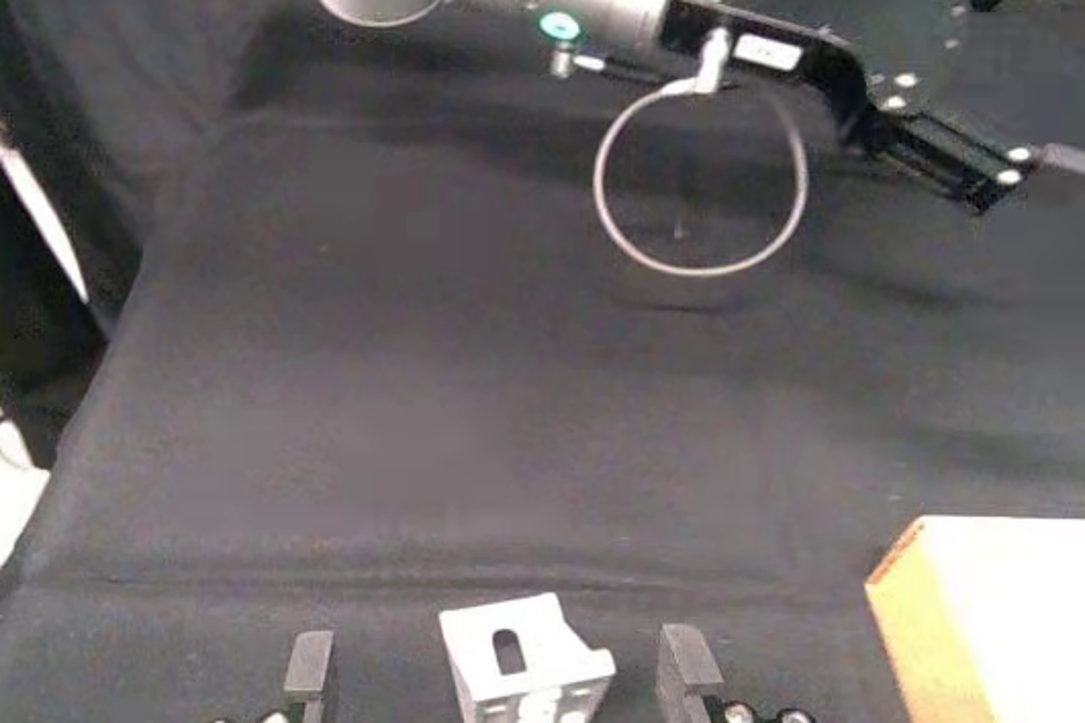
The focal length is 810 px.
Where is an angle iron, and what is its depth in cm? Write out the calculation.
Location: (526, 670)
Endpoints: (455, 686), (606, 650)
Span in the image = sqrt((606 - 455)**2 + (686 - 650)**2) = 155 px
Actual span ~ 3.9 cm
Distance = focal length * actual span / span in the image = 810 * 3.9 / 155 = 20.4 cm
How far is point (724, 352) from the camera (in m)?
0.326
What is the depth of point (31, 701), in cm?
22.5
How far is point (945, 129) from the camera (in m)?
0.259
